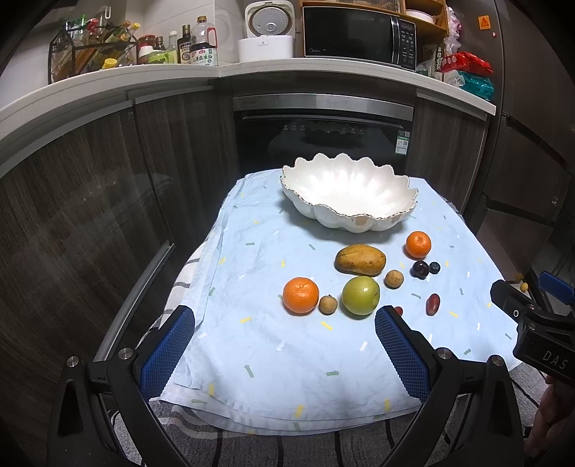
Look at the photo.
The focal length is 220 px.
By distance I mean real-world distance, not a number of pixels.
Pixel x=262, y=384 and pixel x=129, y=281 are 31.5 centimeters apart.
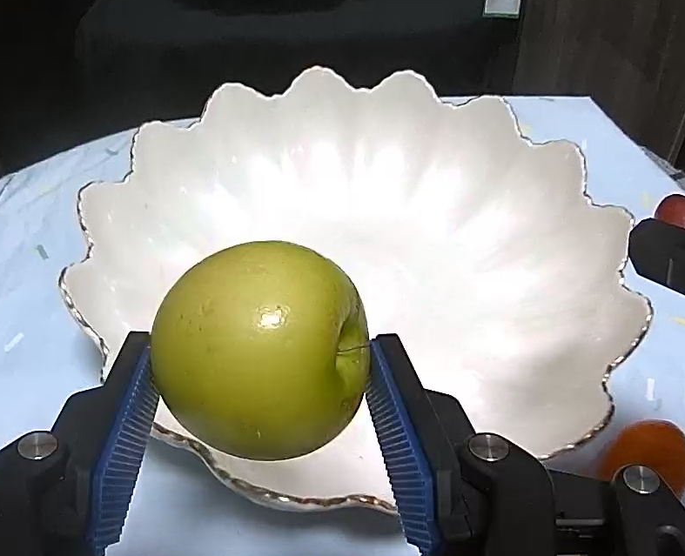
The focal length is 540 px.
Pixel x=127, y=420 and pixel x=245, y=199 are 24.9 centimeters apart.
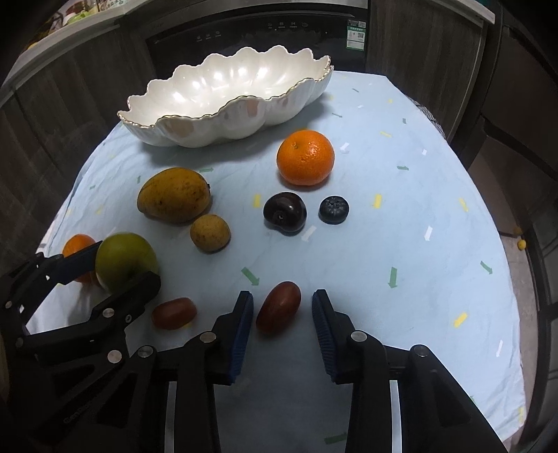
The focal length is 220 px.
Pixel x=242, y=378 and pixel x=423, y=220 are 17.2 centimeters apart.
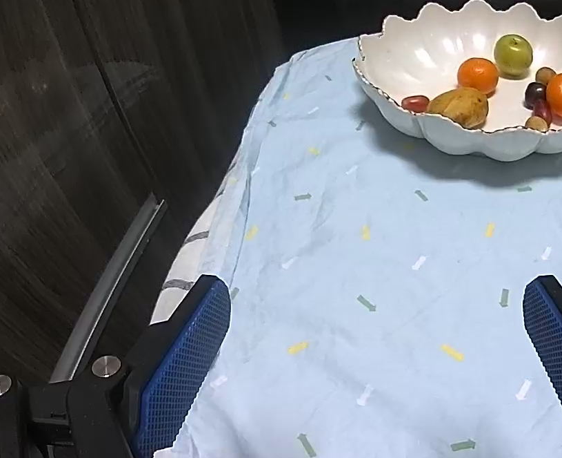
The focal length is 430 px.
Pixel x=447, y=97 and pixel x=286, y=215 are 18.1 centimeters apart.
